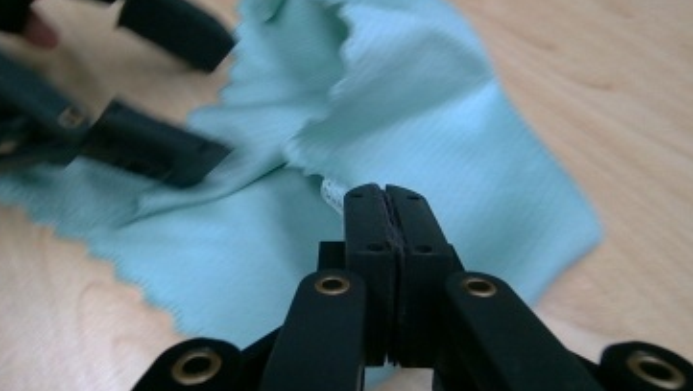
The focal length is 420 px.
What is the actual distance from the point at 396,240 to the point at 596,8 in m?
0.22

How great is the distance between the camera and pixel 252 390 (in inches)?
2.34

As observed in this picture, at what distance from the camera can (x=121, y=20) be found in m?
0.17

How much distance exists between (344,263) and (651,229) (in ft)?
0.46

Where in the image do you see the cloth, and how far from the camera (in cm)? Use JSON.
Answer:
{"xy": [402, 102], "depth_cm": 16.8}

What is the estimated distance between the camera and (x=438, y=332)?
0.08 metres

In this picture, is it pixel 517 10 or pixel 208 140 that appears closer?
pixel 208 140

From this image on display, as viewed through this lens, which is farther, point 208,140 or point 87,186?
point 87,186

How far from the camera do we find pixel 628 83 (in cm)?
20.0

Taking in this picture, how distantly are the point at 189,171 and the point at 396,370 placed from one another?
88 mm

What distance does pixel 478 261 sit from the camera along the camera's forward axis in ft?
0.43

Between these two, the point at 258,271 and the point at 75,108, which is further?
the point at 258,271

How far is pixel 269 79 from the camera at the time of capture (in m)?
0.18

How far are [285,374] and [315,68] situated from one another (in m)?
0.16

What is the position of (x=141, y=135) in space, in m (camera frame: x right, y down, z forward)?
(-0.060, -0.018, 0.121)

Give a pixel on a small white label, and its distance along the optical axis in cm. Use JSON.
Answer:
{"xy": [331, 192], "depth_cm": 14.6}

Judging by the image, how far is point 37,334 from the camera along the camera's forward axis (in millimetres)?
125

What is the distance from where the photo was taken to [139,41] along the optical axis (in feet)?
0.63

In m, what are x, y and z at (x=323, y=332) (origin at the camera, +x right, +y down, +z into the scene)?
(-0.003, 0.020, 0.060)
